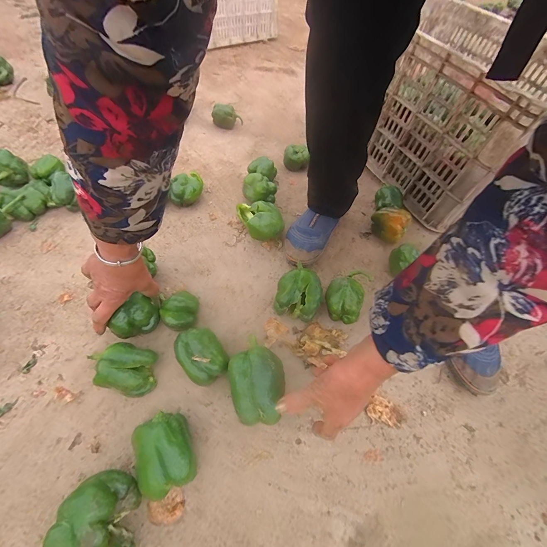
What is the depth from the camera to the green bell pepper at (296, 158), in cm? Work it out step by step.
Edge pixels: (296, 144), (296, 172)
Real span across the view ≈ 7.5 cm
Apparent span = 172 - 144 = 28 px
Focal length ≈ 270 px
Distance from the camera = focal length × real span / apparent span = 270 × 7.5 / 28 = 72.3 cm
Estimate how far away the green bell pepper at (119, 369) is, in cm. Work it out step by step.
Edge pixels: (88, 357), (158, 357)
Real span across the view ≈ 10.2 cm
Apparent span = 158 - 88 = 70 px
Distance from the camera = focal length × real span / apparent span = 270 × 10.2 / 70 = 39.3 cm
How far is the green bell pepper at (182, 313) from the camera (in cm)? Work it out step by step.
Edge pixels: (180, 290), (180, 331)
Real span across the view ≈ 6.8 cm
Apparent span = 331 - 290 = 41 px
Distance from the camera = focal length × real span / apparent span = 270 × 6.8 / 41 = 44.8 cm
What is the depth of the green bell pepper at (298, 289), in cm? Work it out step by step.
Edge pixels: (306, 268), (293, 317)
Real span across the view ≈ 9.3 cm
Apparent span = √((306 - 293)² + (317 - 268)²) = 51 px
Distance from the camera = focal length × real span / apparent span = 270 × 9.3 / 51 = 49.2 cm
